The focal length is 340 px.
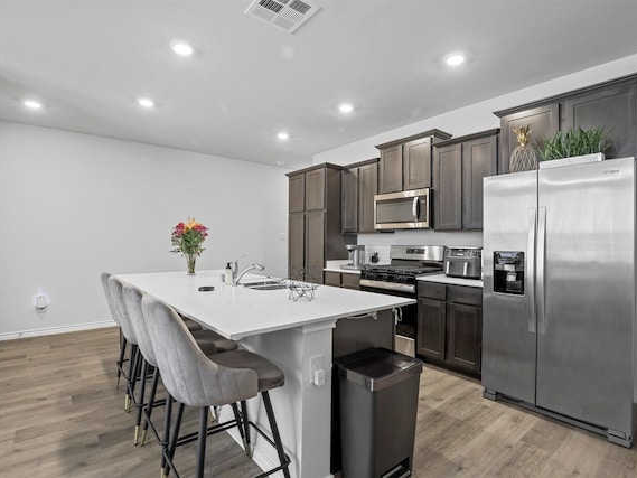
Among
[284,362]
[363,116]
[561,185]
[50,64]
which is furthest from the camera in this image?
[363,116]

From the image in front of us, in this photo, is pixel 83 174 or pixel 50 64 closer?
pixel 50 64

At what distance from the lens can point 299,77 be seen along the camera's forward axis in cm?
313

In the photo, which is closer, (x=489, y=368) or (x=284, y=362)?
(x=284, y=362)

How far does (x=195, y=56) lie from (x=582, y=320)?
3.41 meters

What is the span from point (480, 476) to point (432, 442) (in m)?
0.34

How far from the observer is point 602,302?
218 centimetres

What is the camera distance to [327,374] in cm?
168

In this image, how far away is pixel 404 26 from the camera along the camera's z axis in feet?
7.74

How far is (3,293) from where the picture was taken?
4.33 m

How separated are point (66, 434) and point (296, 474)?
1628 mm

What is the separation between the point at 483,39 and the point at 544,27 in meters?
0.38

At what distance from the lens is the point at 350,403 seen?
169 cm

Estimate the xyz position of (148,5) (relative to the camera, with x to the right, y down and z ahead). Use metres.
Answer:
(-1.06, -1.46, 2.15)

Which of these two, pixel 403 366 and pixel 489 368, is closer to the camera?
pixel 403 366

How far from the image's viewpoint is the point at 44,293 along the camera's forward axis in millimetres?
4558

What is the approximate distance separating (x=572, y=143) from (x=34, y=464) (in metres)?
3.93

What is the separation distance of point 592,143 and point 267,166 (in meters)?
5.38

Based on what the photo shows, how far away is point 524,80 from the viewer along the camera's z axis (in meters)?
3.11

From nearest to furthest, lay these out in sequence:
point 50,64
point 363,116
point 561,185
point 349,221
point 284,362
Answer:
point 284,362 < point 561,185 < point 50,64 < point 363,116 < point 349,221

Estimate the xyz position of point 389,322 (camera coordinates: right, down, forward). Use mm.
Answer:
(447, 531, 2173)

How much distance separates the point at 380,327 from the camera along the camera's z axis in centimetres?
211

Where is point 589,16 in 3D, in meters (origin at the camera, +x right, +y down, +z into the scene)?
(1.76, -1.45, 2.23)
